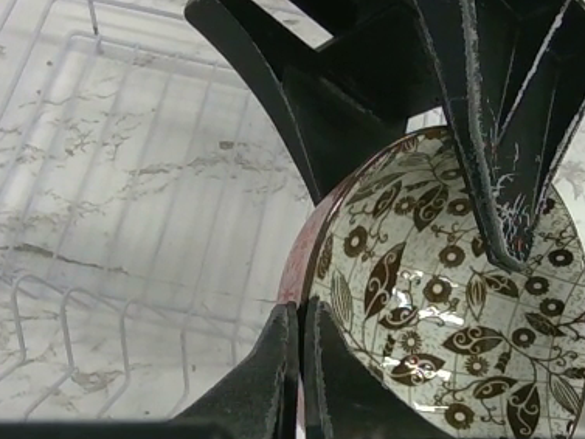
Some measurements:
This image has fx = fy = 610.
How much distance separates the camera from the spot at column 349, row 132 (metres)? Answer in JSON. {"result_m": 0.232}
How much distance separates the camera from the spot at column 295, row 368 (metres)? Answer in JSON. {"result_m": 0.103}
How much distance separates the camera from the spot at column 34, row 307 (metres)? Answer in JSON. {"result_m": 0.392}
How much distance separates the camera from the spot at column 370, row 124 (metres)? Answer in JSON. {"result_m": 0.239}
